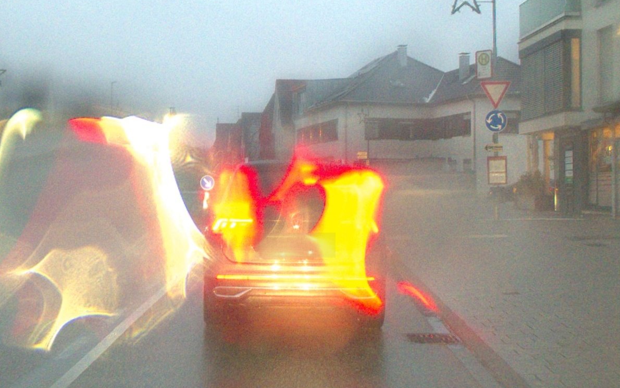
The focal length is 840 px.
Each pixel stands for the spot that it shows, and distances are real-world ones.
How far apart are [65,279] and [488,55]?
15233 millimetres

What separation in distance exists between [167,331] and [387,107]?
63.3m

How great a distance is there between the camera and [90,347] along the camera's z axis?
24.2ft

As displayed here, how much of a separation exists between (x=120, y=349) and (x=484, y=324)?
3.64 m

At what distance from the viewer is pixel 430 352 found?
7.43 metres

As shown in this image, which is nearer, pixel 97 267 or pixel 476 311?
pixel 476 311

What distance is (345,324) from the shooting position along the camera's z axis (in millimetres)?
7614

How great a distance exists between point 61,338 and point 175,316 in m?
1.28

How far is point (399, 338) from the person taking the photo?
26.0 feet

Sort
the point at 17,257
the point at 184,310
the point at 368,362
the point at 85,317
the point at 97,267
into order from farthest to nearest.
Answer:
the point at 17,257, the point at 97,267, the point at 184,310, the point at 85,317, the point at 368,362

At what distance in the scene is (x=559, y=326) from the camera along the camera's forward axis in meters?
8.35

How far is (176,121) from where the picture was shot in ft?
83.4

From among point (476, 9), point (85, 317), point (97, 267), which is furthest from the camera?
point (476, 9)

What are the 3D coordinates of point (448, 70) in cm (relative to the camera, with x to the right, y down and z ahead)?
(382, -326, 2349)

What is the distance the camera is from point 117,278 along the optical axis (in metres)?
11.8

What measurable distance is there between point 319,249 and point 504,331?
208 centimetres

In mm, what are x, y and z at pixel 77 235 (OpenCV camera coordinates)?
(-5199, 893, 18591)

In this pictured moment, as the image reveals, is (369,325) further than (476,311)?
No

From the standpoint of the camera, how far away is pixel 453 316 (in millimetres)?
9176

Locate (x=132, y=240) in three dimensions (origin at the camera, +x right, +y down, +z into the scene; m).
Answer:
(-3.84, 0.96, 17.98)

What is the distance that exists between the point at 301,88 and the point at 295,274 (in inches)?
62.9

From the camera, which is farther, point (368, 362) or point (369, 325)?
point (369, 325)

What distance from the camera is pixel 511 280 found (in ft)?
38.6
